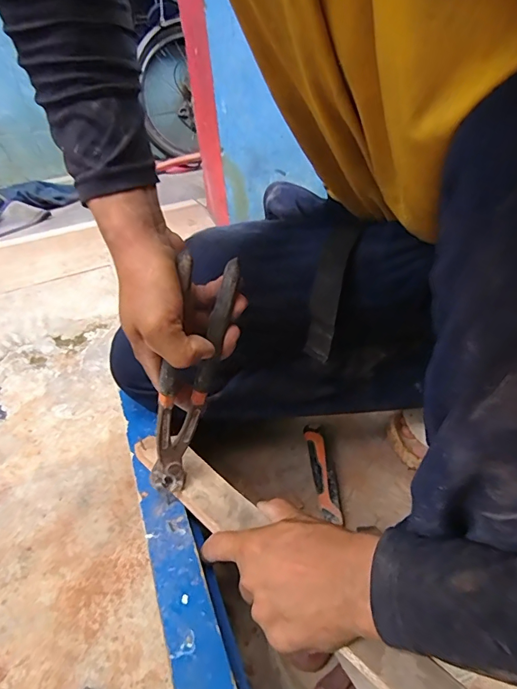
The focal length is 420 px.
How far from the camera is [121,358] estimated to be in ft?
1.608

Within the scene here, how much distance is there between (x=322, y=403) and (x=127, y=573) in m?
0.315

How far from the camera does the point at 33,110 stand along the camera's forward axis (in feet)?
5.179

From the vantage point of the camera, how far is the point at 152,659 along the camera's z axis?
432 millimetres

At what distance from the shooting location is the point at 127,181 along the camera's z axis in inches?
12.39

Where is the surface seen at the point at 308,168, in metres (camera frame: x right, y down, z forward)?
(0.122, -0.430, 1.028)

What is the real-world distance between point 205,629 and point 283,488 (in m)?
0.289

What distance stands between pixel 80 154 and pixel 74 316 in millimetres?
628

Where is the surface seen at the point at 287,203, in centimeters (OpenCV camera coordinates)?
(3.6, -17.1, 51.1)

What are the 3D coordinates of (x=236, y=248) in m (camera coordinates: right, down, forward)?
(-0.024, -0.107, 0.469)

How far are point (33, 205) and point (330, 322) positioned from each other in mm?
1070

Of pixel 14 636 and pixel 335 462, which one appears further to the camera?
pixel 335 462

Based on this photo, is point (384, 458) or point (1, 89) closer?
point (384, 458)

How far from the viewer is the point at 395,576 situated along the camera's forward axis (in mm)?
252

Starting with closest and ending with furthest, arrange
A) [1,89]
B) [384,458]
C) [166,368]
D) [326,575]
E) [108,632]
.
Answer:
[326,575] < [166,368] < [108,632] < [384,458] < [1,89]

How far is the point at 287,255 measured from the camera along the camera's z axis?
0.433m

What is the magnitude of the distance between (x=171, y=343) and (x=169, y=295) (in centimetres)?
3.5

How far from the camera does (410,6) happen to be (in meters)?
0.151

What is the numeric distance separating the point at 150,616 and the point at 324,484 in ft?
0.841

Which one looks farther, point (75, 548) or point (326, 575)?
point (75, 548)

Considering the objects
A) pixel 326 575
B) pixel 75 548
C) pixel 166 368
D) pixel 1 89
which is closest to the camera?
pixel 326 575

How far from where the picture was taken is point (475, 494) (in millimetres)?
212

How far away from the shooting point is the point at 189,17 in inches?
33.15
